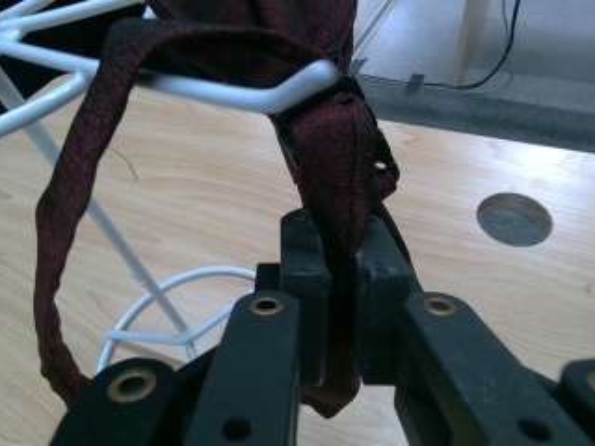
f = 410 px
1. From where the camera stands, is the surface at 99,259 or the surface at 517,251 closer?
the surface at 517,251
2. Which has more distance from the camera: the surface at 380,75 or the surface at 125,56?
the surface at 380,75
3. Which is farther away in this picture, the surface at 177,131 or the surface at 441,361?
the surface at 177,131
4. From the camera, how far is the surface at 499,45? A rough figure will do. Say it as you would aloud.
one thousand five hundred twelve millimetres
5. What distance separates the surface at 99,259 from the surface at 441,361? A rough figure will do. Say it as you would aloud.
three hundred thirteen millimetres
